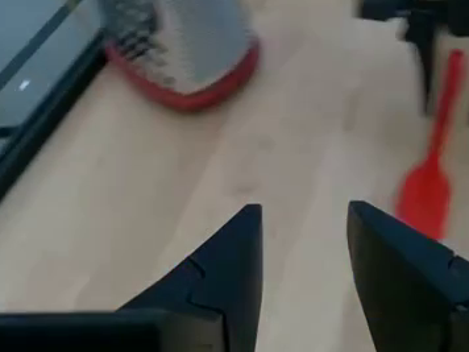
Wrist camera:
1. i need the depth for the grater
about 32.4 cm
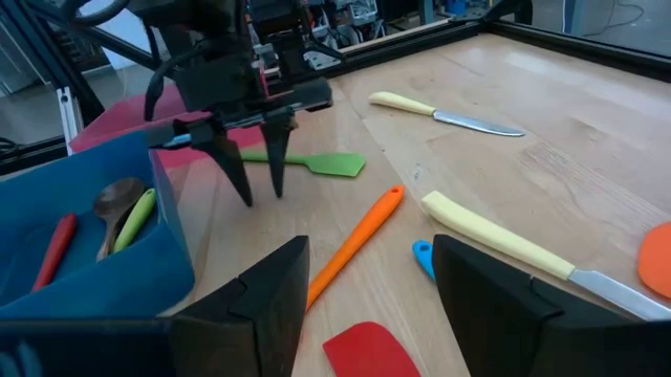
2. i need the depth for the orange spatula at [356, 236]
about 26.3 cm
